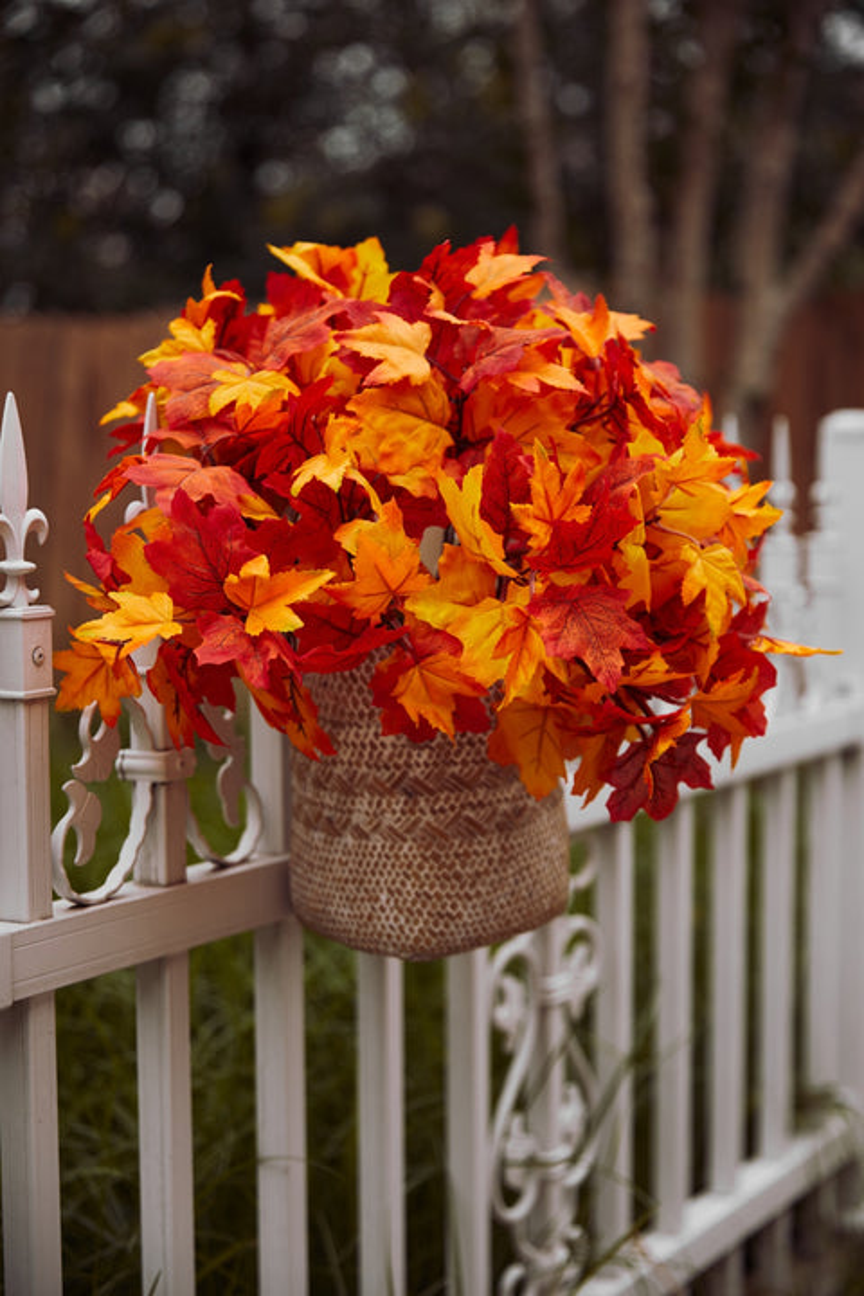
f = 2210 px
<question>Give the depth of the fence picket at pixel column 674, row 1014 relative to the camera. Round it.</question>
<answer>about 246cm</answer>
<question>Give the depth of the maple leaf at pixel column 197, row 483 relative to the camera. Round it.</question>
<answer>about 152cm</answer>
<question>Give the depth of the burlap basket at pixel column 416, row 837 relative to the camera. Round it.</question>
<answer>about 165cm</answer>
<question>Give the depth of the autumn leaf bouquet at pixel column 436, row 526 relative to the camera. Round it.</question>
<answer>about 161cm</answer>
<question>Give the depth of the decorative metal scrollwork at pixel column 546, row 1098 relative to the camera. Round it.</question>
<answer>about 219cm</answer>
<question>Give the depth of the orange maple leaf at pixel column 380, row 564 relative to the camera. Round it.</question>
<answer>about 150cm</answer>
